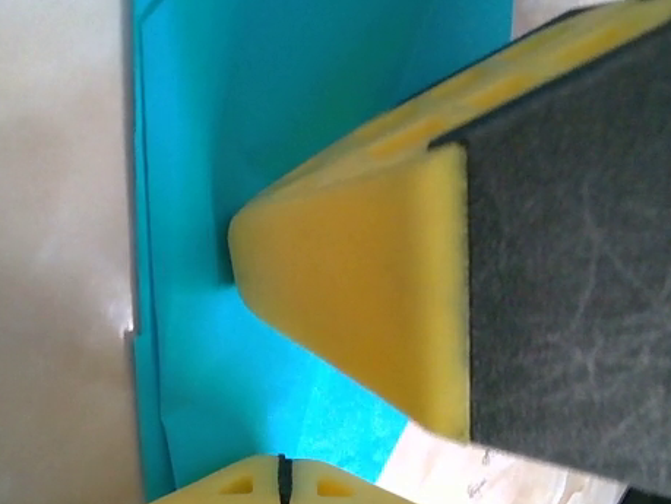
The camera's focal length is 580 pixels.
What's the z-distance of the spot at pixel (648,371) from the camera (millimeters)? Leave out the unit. 64
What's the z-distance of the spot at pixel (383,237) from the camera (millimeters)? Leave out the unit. 64
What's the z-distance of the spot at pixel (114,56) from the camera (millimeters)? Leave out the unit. 70
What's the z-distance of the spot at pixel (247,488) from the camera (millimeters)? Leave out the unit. 80
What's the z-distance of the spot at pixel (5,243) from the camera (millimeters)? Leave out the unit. 64
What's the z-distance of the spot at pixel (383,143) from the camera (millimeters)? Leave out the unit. 77
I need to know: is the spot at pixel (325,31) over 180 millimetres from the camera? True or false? False
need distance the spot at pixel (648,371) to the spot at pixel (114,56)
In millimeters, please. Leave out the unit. 72
